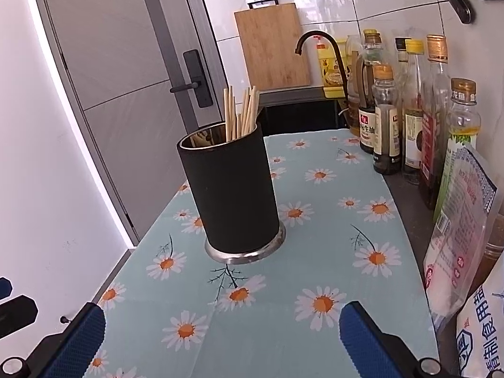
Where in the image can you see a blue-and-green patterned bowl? No blue-and-green patterned bowl in view, so I can't say.
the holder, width 3.9 inches
